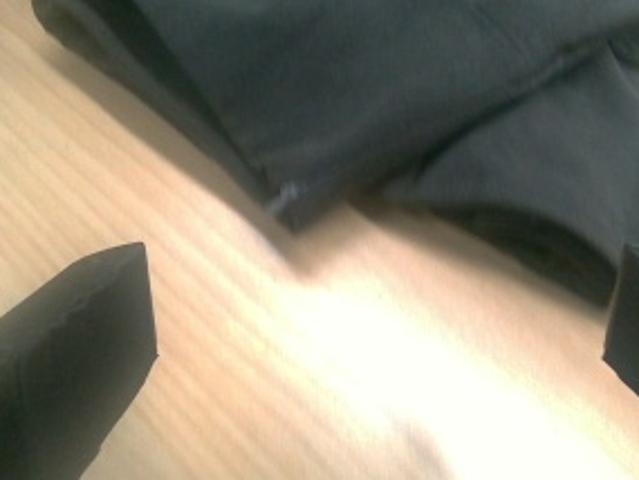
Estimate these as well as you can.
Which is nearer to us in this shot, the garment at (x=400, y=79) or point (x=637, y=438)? point (x=637, y=438)
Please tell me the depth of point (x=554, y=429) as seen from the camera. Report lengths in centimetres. around 16.0 cm
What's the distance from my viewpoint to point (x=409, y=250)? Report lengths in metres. around 0.193 m
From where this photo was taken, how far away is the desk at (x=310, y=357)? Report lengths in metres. around 0.172 m
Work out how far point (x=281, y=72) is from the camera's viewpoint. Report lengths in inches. around 7.6 in
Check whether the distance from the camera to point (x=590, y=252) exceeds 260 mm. no
